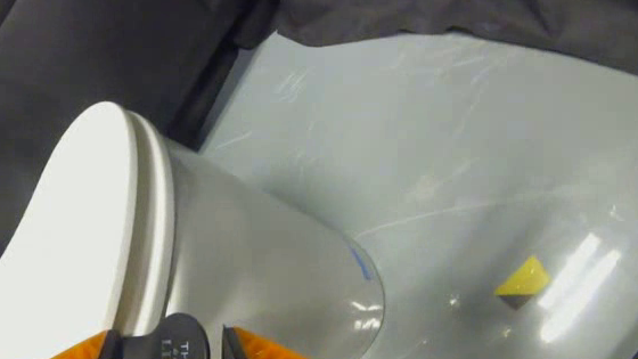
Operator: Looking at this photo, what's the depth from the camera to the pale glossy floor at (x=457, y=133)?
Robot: 48.2 cm
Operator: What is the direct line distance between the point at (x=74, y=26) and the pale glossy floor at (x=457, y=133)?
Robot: 80.7 cm
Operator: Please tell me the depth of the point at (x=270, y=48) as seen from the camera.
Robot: 80.1 cm
